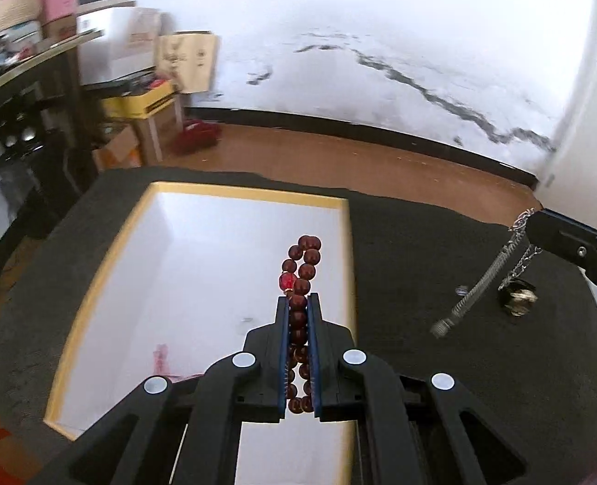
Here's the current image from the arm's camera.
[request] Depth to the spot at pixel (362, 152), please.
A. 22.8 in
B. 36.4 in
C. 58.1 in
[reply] C
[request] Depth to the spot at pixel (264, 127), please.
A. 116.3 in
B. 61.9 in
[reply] B
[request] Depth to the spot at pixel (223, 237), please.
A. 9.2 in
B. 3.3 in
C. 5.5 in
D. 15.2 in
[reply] D
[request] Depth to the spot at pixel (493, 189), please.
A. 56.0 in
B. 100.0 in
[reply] A
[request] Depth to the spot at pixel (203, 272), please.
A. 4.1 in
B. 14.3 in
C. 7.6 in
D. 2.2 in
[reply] B
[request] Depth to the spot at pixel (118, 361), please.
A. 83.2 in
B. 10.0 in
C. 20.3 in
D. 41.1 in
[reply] B
